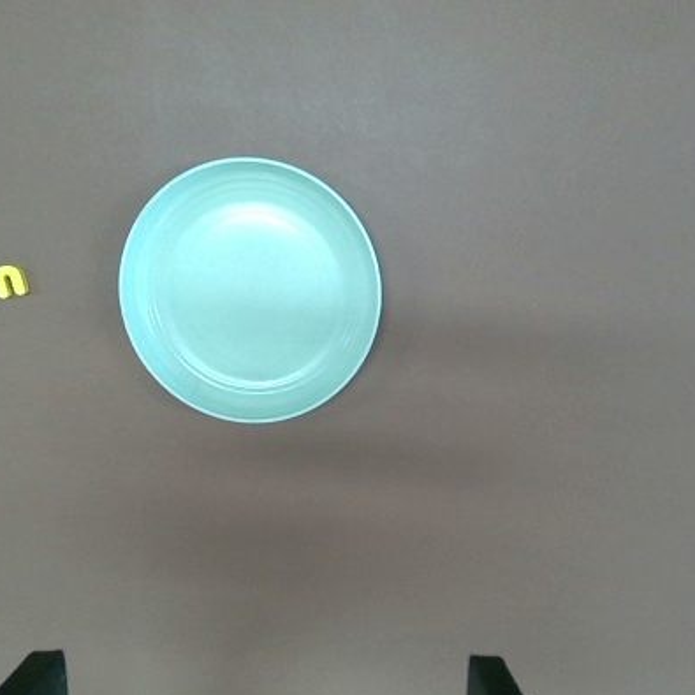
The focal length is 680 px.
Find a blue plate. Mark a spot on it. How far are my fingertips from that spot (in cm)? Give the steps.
Where the fingertips would meet: pixel (274, 672), depth ≈ 16.4 cm
Blue plate: pixel (250, 280), depth ≈ 53.1 cm
Ahead = object depth - fingertip depth = 53.1 - 16.4 = 36.7 cm
Right of the fingertips ≈ -4.3 cm
Down from the fingertips ≈ -17.2 cm
Distance = sqrt(ahead^2 + right^2 + down^2) = sqrt(36.7^2 + (-4.3)^2 + (-17.2)^2) = 40.8 cm
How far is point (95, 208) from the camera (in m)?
0.521
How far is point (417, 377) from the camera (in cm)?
55.2
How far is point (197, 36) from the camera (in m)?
0.481
